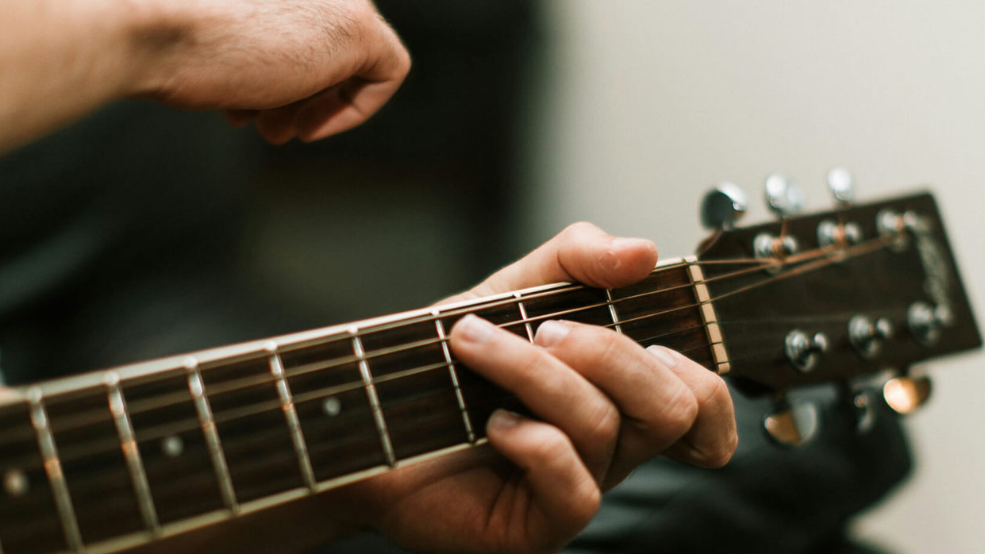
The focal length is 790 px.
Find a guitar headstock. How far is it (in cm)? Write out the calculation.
Pixel: (833, 285)
Opposite edges: (702, 274), (965, 297)
Size in pixels = √((965 − 702)² + (297 − 274)²) = 264 px
Physical size ≈ 11.9 cm
Distance from the camera = focal length × physical size ÷ size in pixels = 790 × 11.9 ÷ 264 = 35.6 cm
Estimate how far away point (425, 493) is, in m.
0.325
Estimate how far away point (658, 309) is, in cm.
30.4
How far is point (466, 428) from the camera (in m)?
0.274
